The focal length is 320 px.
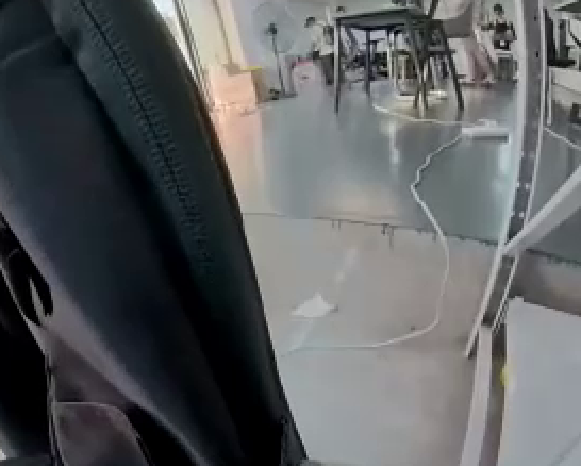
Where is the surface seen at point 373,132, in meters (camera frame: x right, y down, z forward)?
(0.473, -0.558, 1.904)

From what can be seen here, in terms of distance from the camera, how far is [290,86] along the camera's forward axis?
527.2 centimetres

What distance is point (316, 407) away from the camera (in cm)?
69.5

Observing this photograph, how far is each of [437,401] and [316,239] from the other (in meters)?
0.516

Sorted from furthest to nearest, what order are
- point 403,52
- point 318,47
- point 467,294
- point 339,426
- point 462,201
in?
1. point 318,47
2. point 403,52
3. point 462,201
4. point 467,294
5. point 339,426

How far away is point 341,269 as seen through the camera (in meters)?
0.945

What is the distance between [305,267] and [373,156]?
705mm

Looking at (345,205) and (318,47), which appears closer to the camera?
(345,205)

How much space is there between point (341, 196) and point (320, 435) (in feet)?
2.285

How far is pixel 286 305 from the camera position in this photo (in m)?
1.032

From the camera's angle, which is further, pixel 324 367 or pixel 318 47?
pixel 318 47

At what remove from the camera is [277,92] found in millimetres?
5307

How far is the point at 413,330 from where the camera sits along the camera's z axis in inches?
34.70

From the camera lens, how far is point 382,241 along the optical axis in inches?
34.06

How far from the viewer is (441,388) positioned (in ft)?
2.370

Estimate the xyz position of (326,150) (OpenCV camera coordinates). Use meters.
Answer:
(0.182, -0.402, 1.652)

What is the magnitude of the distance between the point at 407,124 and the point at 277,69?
380.5cm

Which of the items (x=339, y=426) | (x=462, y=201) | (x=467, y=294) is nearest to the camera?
(x=339, y=426)

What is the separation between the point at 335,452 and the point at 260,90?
5.232 meters

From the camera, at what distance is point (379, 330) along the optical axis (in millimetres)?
905

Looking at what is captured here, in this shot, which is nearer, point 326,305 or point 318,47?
point 326,305

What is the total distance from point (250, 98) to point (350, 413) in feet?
16.331

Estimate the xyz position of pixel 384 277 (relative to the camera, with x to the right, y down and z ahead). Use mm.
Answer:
(253, 113, 895)
